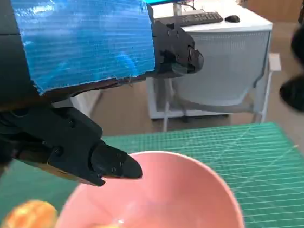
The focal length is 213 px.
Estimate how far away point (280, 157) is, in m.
0.398
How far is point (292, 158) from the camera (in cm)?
39.4
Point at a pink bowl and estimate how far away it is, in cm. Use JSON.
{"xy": [160, 197], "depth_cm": 31.8}
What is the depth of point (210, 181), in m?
0.275
